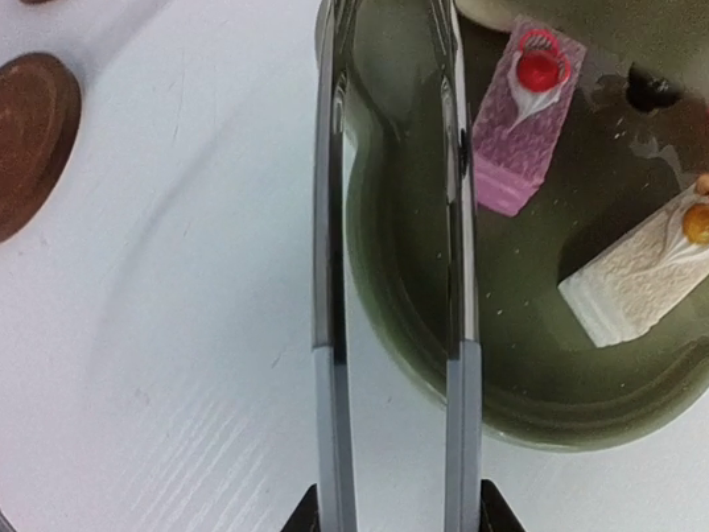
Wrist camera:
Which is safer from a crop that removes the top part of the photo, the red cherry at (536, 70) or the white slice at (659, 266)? the white slice
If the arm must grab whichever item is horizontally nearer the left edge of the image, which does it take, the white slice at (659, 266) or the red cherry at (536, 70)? the red cherry
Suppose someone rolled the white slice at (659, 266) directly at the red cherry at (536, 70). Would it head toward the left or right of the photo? left
